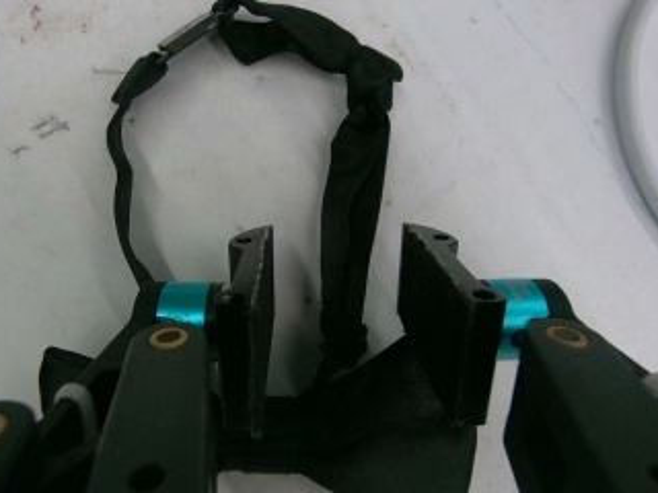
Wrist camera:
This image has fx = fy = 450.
Is the spot at pixel [607, 245] further back in the scene than the black strap at [350, 218]? Return a boolean. -> true
At what distance from the camera does the spot at pixel [280, 243] appear? In millimetres, please. Reply in plain English. -> Maybe 120mm.
How far away does the spot at pixel [340, 403] sit from the point where this was shot? In millimetres, please. Reply in plain English. -> It's 86mm away.
100mm: is the spot at pixel [157, 378] farther than that from the camera? Return a boolean. -> false
Could you work out the distance between the black strap at [350, 218] and the spot at pixel [340, 403]? In millimetres, please. Reply in plain English. -> Somewhere around 47mm.
camera to the spot at pixel [214, 134] distance pls
In millimetres, please. Reply in plain English. -> Somewhere near 121mm.
